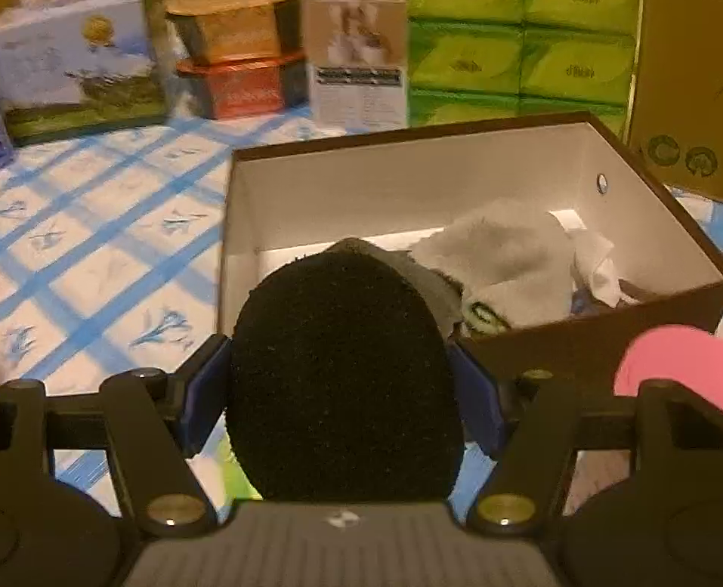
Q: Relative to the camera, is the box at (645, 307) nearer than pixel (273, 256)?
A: yes
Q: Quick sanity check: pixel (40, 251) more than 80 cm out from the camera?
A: no
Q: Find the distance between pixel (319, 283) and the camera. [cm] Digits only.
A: 14.8
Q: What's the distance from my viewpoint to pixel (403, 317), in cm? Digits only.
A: 14.0
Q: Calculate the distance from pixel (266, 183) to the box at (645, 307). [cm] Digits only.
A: 33.5
